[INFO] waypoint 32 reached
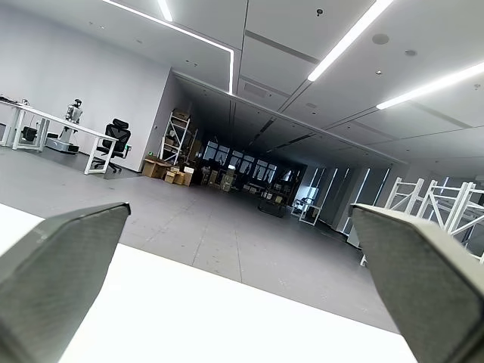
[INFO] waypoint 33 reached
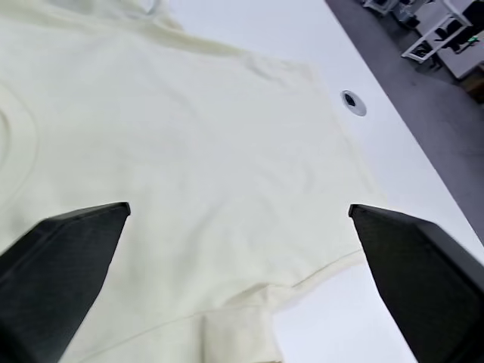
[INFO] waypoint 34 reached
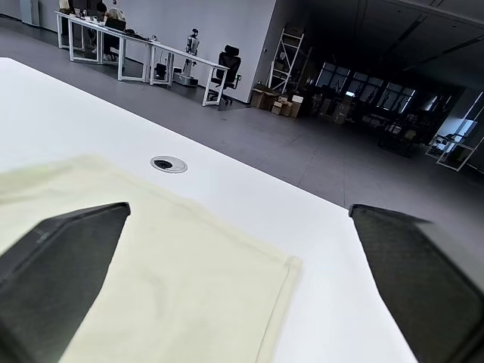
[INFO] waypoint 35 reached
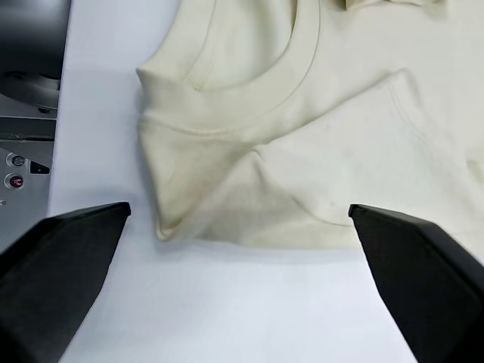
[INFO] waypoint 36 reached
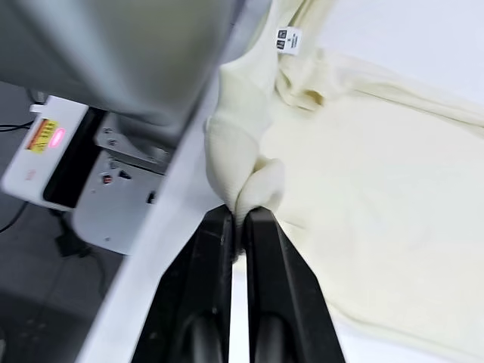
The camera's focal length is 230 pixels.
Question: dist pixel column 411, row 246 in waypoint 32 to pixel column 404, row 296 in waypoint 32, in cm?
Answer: 1.5 cm

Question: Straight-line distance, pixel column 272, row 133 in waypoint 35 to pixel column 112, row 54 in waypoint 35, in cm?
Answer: 8.8 cm

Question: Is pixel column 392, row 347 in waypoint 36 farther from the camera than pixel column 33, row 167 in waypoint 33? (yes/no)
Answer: Yes

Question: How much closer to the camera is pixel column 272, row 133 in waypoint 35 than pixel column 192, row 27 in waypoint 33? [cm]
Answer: 19.1 cm

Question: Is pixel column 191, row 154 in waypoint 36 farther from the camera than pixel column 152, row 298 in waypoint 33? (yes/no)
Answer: Yes

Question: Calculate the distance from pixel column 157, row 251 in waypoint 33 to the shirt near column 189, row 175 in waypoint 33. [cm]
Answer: 7.6 cm

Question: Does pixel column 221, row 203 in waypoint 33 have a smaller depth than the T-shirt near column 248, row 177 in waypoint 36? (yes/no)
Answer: No

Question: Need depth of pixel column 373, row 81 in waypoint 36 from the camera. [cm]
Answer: 24.5 cm

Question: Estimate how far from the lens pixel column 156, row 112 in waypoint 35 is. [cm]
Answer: 10.7 cm

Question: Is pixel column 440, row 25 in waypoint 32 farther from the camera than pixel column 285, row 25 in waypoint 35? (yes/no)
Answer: Yes

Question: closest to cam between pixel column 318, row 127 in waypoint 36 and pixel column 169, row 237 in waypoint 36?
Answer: Pixel column 169, row 237 in waypoint 36

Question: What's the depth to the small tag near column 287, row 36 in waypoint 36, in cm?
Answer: 22.7 cm

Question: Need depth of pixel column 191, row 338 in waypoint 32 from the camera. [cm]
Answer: 30.2 cm

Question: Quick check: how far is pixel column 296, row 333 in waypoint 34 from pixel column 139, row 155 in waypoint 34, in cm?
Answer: 34.1 cm

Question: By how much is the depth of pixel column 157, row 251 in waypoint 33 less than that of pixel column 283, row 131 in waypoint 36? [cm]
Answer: 5.8 cm

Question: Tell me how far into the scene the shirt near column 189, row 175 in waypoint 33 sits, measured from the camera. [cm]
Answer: 21.4 cm

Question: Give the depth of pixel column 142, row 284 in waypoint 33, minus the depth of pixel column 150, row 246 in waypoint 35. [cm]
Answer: 4.8 cm

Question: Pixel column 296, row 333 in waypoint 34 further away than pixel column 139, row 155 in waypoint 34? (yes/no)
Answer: No

